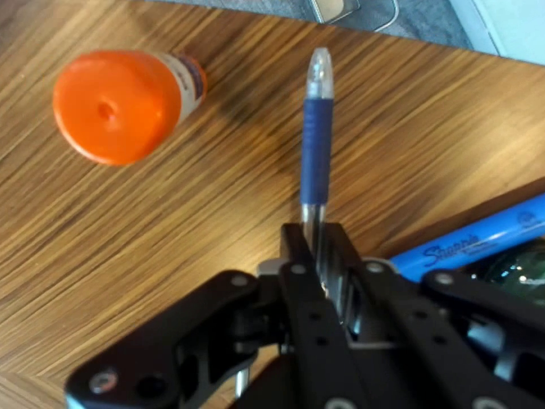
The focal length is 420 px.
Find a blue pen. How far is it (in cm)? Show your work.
Location: (315, 150)
Endpoints: (301, 167), (329, 168)
Apparent size = √((329 - 301)² + (168 - 167)²) = 28 px
True size ≈ 1.1 cm
Depth = focal length · true size / apparent size = 420 · 1.1 / 28 = 16.5 cm
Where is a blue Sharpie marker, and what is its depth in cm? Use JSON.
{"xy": [490, 233], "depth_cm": 20.0}
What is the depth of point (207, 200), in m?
0.213
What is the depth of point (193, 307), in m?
0.107
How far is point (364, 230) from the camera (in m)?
0.217
